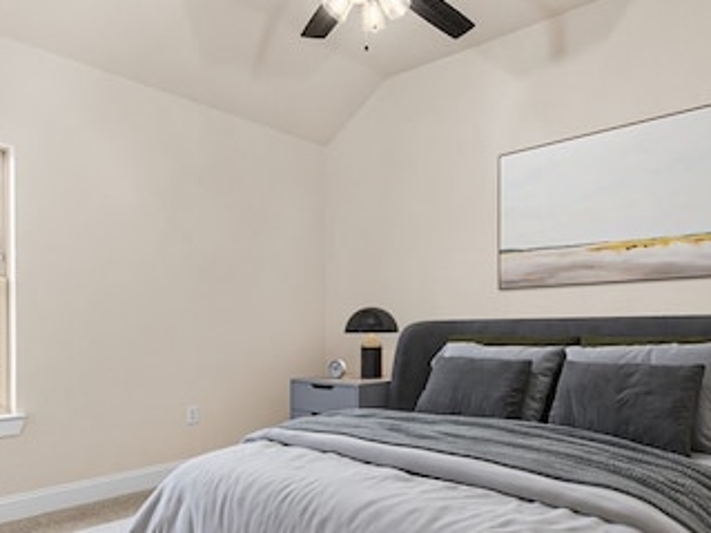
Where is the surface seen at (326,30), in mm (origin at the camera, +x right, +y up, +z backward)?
(-108, 1090, -2969)

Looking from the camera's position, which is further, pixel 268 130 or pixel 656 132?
pixel 268 130

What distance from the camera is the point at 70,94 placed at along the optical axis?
3.86 metres

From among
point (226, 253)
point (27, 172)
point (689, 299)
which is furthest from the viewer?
point (226, 253)

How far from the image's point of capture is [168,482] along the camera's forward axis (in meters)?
2.27

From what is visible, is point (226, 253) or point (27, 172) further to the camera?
point (226, 253)

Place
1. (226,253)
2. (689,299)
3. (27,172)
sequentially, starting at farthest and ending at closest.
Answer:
(226,253) → (27,172) → (689,299)

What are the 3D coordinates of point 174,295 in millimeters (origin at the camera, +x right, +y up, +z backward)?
(-1176, -221, -4177)

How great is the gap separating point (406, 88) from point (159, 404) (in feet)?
9.25

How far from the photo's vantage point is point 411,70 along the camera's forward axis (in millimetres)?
4495

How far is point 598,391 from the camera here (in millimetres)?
2322

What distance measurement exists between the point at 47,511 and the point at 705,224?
13.1 ft

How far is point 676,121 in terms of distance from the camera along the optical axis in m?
3.08

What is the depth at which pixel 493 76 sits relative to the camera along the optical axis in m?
3.94

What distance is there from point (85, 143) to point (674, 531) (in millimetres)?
3773

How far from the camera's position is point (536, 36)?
3738 mm

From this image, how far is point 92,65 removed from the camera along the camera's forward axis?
12.9 ft

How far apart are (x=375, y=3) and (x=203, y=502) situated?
205 cm

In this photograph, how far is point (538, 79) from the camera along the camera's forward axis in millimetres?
3705

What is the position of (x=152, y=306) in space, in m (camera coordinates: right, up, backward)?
(-1.29, -0.29, -4.07)

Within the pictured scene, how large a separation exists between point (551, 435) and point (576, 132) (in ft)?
6.91

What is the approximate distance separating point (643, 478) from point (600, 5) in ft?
9.66
